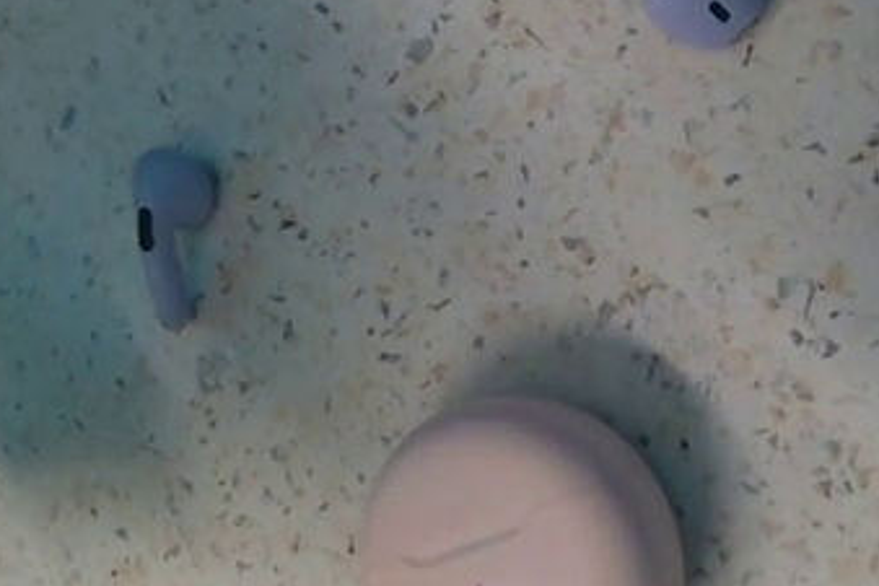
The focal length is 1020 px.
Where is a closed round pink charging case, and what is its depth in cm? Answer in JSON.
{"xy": [522, 566], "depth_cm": 13.7}
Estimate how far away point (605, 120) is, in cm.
15.3
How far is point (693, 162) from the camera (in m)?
0.15
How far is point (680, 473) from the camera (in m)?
0.15
